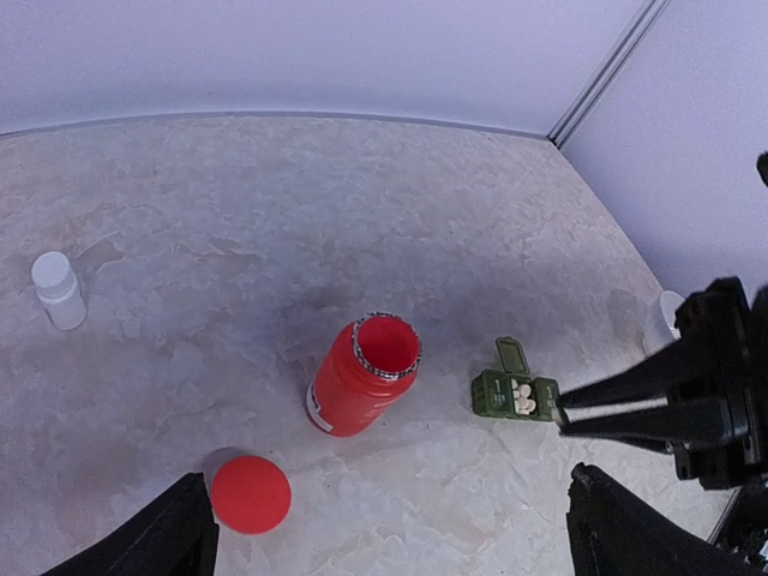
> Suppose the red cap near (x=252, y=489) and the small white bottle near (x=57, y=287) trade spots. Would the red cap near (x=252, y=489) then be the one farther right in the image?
No
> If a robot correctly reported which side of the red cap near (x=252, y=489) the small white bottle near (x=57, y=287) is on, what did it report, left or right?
Left
